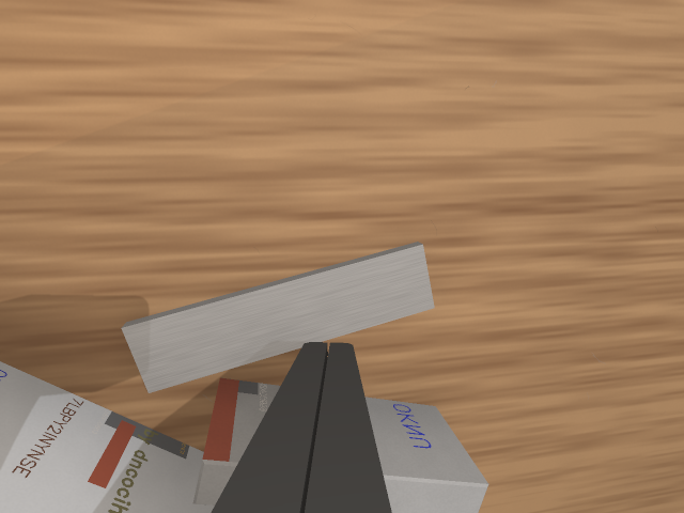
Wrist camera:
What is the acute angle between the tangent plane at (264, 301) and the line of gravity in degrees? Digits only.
90
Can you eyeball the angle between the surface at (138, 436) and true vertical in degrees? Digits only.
0
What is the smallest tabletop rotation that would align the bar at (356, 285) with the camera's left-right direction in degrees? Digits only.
13
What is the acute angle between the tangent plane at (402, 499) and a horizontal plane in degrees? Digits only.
0
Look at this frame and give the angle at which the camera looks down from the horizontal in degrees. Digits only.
73
